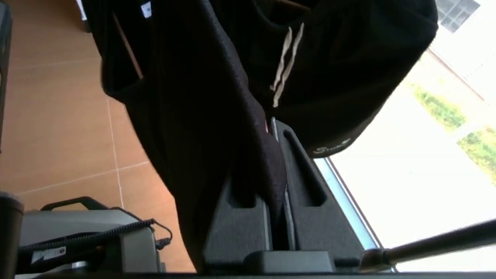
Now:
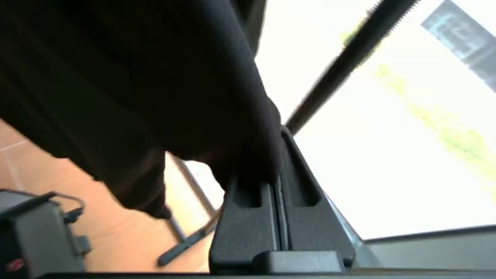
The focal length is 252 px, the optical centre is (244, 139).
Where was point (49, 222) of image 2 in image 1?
[146, 245]
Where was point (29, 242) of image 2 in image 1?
[129, 260]
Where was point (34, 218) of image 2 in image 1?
[136, 239]
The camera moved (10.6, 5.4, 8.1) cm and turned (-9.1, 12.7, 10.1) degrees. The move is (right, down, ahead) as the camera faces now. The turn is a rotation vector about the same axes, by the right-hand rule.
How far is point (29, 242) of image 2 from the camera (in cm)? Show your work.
Match in image 1: (129, 260)
Lens distortion: small
Corrected for the turn = (129, 260) rotated by (9.1, -12.7, -10.1) degrees = (87, 249)
Disparity in x = 87 - 29 = 58 px
Pixels from centre = 87 - 244 = -157 px
Depth = (focal length * move right - pixels from centre * move ahead) / disparity = (252 * 10.6 - (-157) * 8.1) / 58 = (2671.2 - (-1271.7)) / 58 = 3942.9 / 58 = 68.0 cm
